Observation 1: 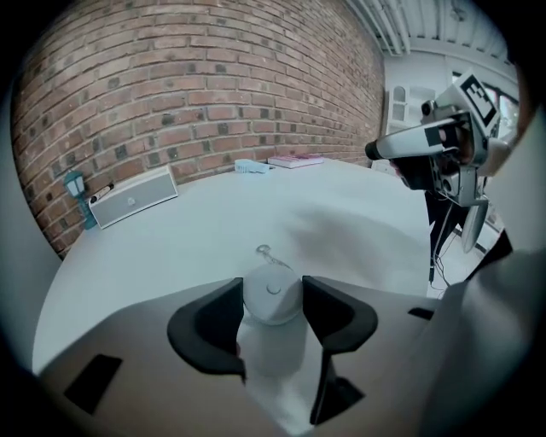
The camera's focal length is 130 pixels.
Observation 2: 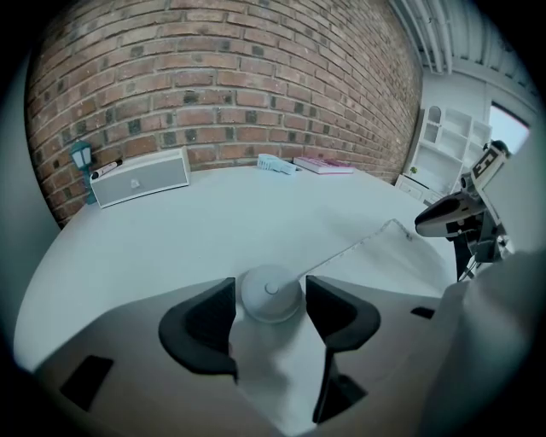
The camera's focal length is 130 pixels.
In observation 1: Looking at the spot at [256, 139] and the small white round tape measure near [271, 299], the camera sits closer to the small white round tape measure near [271, 299].
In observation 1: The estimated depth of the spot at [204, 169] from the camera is 438 millimetres.
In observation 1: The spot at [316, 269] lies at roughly 131 millimetres from the camera.
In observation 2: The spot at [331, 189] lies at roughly 327 millimetres from the camera.
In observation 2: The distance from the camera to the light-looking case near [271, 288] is 89 millimetres.
